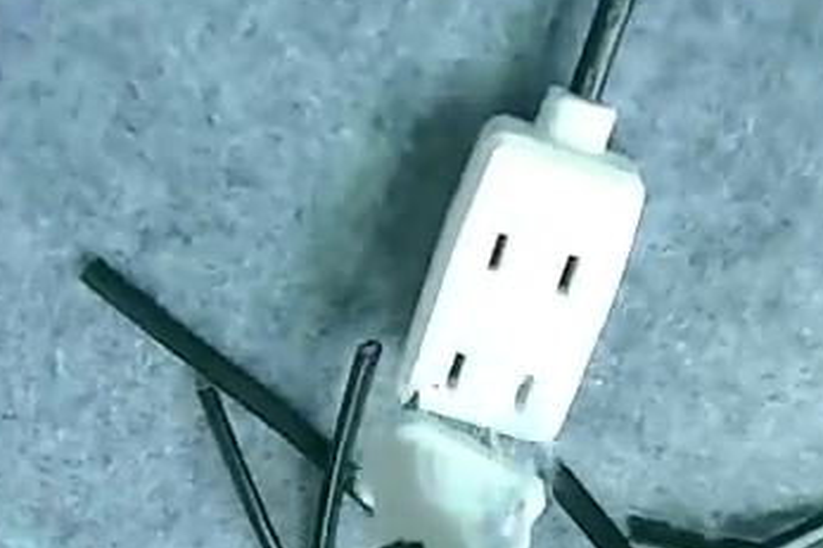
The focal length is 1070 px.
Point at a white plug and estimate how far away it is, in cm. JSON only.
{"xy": [539, 233], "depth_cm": 16.8}
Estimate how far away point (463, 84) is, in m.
0.18
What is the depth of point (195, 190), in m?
0.18
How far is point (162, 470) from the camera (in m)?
0.21
